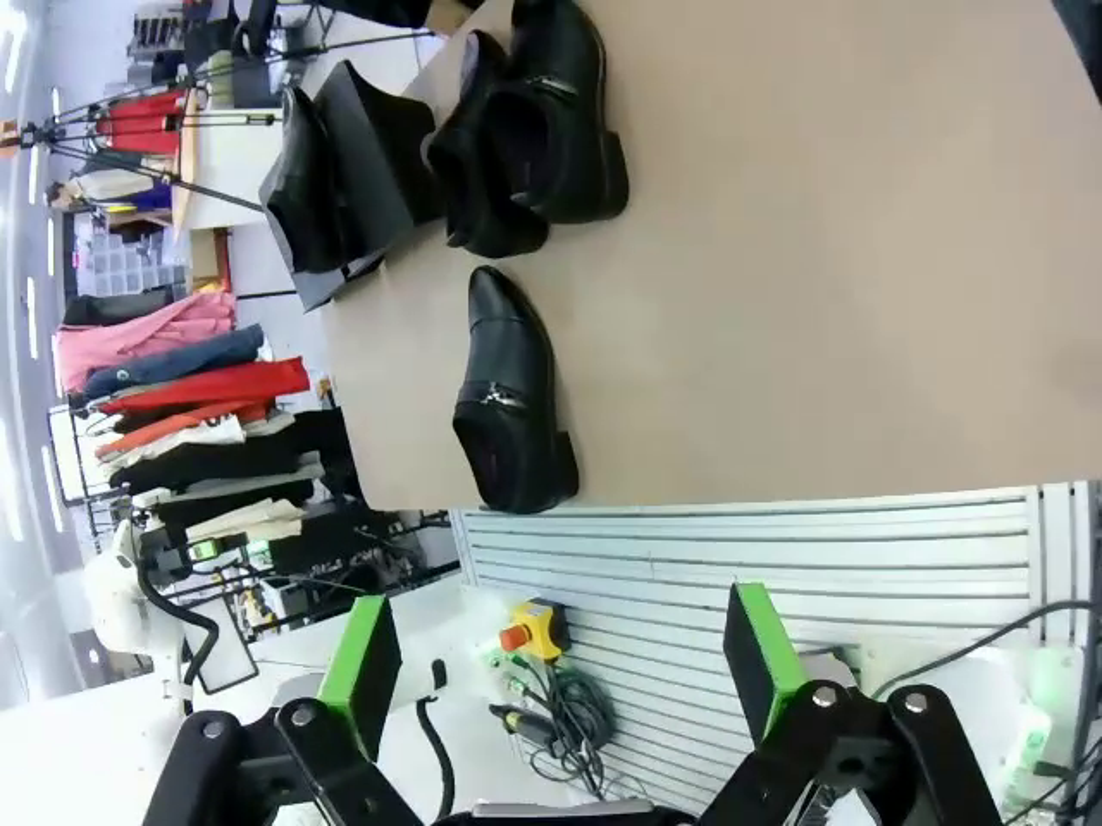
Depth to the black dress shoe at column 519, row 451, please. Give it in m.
0.623 m

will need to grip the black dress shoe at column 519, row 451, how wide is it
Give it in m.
0.101 m

